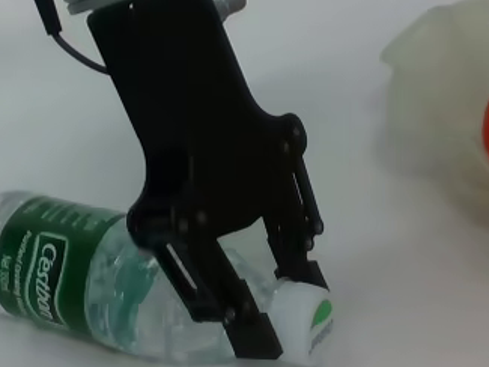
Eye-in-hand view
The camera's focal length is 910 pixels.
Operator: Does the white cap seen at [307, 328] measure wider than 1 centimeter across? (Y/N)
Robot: Y
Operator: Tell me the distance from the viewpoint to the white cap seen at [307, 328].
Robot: 36.5 centimeters
